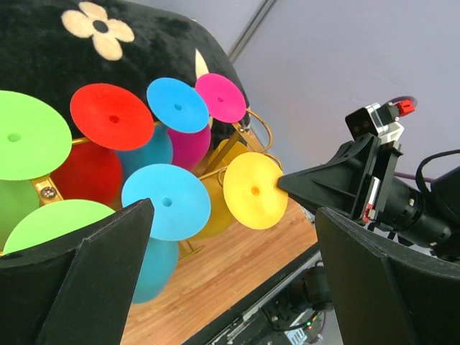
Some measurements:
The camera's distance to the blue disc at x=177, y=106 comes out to 32 centimeters.
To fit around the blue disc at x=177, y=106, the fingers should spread 8 centimeters.
